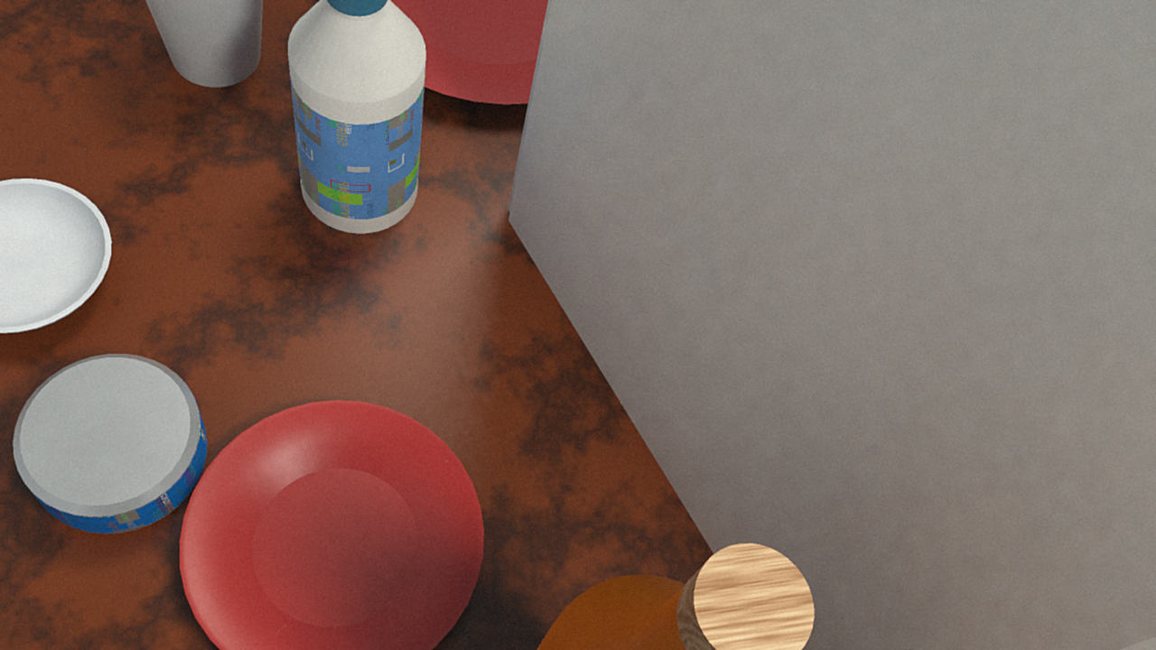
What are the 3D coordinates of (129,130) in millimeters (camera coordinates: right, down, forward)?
(-266, -115, 648)

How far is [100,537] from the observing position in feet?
1.761

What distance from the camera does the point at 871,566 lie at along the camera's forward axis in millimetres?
447

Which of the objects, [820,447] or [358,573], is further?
[358,573]

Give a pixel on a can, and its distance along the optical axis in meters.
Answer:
[111,443], 0.524 meters

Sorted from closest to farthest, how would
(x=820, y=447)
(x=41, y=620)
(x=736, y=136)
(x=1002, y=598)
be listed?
(x=1002, y=598)
(x=736, y=136)
(x=820, y=447)
(x=41, y=620)

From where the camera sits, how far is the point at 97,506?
20.06 inches

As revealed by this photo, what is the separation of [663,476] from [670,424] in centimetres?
4.5

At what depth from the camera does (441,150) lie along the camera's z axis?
67.8cm

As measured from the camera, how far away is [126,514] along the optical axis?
1.693 ft

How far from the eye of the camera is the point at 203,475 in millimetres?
541

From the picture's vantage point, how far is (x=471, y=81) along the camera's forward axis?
69.0cm

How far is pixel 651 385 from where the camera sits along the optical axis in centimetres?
57.1

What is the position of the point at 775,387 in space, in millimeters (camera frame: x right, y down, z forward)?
(83, 26, 460)

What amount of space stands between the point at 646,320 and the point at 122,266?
295mm

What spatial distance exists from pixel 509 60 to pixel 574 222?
0.188m

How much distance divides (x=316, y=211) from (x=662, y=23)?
28.4 cm

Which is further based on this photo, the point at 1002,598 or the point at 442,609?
the point at 442,609
